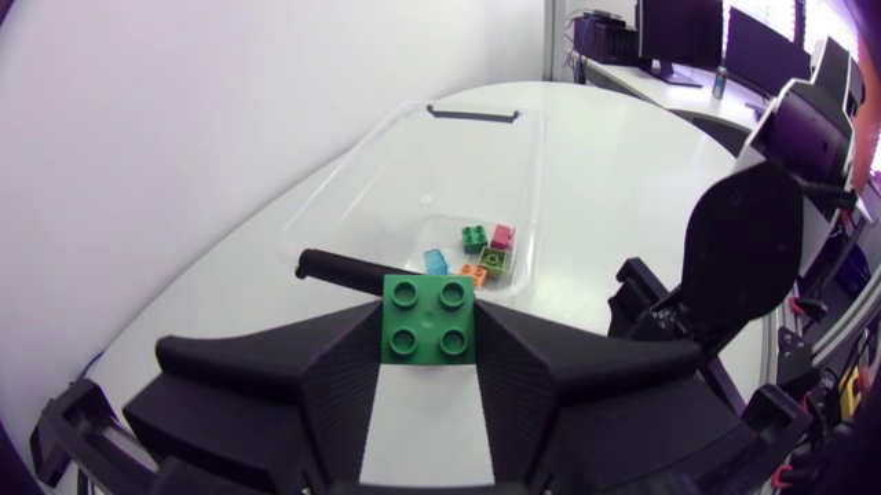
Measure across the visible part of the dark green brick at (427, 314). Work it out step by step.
Real span: about 3.0 cm
Edges: (427, 275), (427, 365)
Span in pixels = 365 - 275 = 90 px
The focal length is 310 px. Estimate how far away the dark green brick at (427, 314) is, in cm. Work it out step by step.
Depth = focal length * real span / span in pixels = 310 * 3.0 / 90 = 10.3 cm
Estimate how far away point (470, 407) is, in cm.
27.3
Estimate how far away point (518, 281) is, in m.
0.17
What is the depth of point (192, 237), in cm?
46.4
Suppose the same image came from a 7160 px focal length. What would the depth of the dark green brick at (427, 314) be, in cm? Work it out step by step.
Depth = focal length * real span / span in pixels = 7160 * 3.0 / 90 = 238.7 cm
